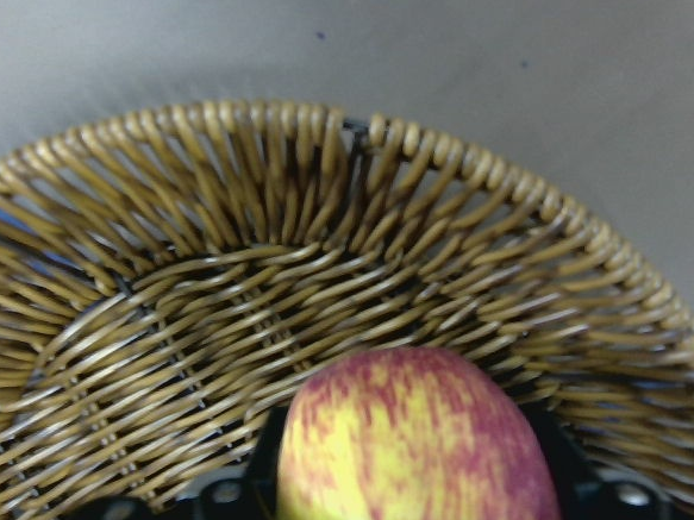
I'm wondering how far the surface at [85, 232] is from the surface at [548, 121].
=> Looks like 12.5 cm.
What distance is the surface at [182, 415] from the camera at?
=> Estimated at 15.2 cm.
Which is more close to camera, the surface at [45, 114] or the surface at [174, 113]?
=> The surface at [174, 113] is closest.
Tell me the distance between the camera and the surface at [548, 121].
=> It's about 15.1 cm away.
